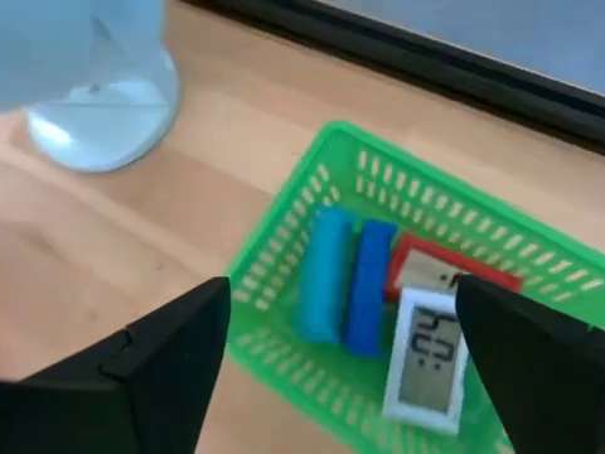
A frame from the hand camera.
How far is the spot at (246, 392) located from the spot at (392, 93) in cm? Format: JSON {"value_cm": 19.2}
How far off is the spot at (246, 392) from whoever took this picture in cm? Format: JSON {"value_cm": 21.8}
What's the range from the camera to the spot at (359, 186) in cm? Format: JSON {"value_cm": 21.7}
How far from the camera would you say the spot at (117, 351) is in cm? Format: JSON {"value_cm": 6.6}
